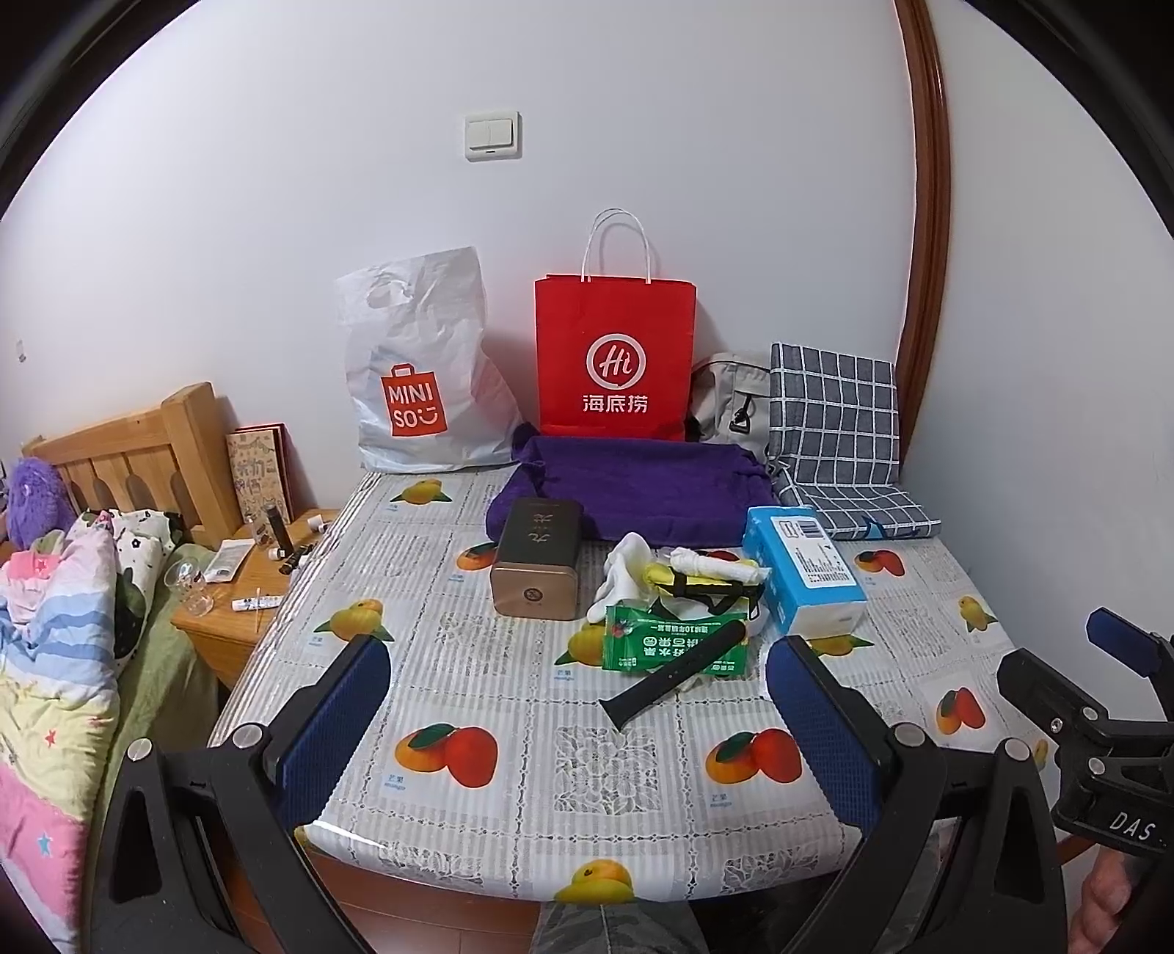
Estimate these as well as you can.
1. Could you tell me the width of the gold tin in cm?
~7.7cm.
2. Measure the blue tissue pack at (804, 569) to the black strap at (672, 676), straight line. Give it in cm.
~17.8cm.
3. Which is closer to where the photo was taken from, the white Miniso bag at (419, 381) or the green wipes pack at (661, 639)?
The green wipes pack.
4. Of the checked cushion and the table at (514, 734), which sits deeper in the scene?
The checked cushion.
